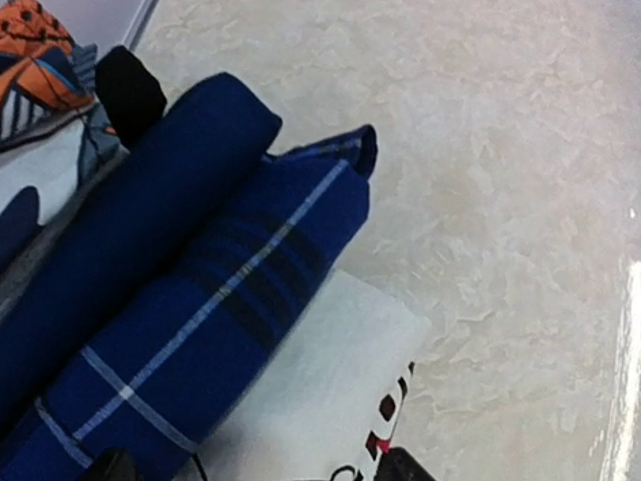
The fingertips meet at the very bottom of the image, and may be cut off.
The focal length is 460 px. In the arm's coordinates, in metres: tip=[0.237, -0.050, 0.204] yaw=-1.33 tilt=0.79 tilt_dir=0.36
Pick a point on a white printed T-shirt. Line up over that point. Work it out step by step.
White printed T-shirt: at (296, 419)
Spot straight below the gripper: (275, 449)
Error right in the picture ≈ 0.007 m
Error up in the picture ≈ 0.011 m
Picture right, in the arm's axes = (cos(yaw), sin(yaw)) = (cos(-1.33), sin(-1.33)) = (0.238, -0.971)
Picture up, in the arm's axes = (-sin(yaw), cos(yaw)) = (0.971, 0.238)
Move = error right * picture right + error up * picture up = 0.007 * (0.238, -0.971) + 0.011 * (0.971, 0.238) = (0.012, -0.004) m
Goal = tip + move = (0.237, -0.050) + (0.012, -0.004) = (0.249, -0.054) m
Distance to move = sqrt(0.012^2 + (-0.004)^2) = 0.013 m
Lined up already (within 0.02 m)? 0.013 < 0.02, so yes
